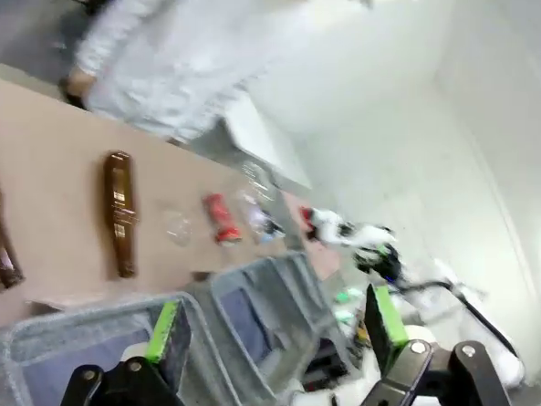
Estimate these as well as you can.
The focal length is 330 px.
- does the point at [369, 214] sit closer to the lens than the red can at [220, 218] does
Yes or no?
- No.
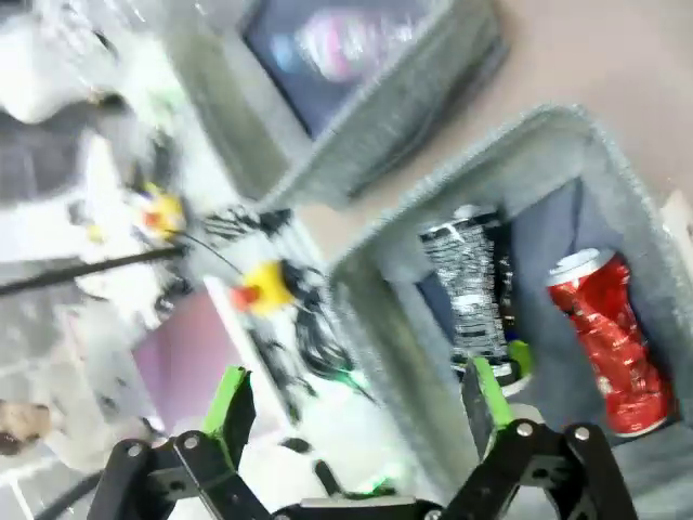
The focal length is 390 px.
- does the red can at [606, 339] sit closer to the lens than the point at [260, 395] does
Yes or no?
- Yes.
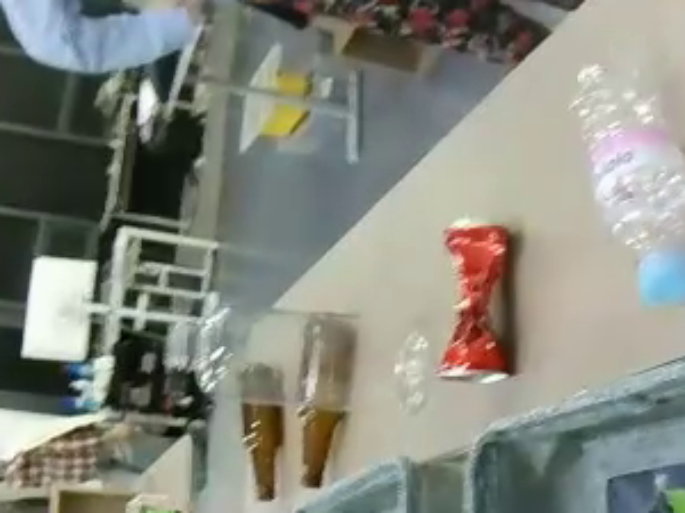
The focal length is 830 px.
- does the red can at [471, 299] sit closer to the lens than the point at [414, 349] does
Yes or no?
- Yes.
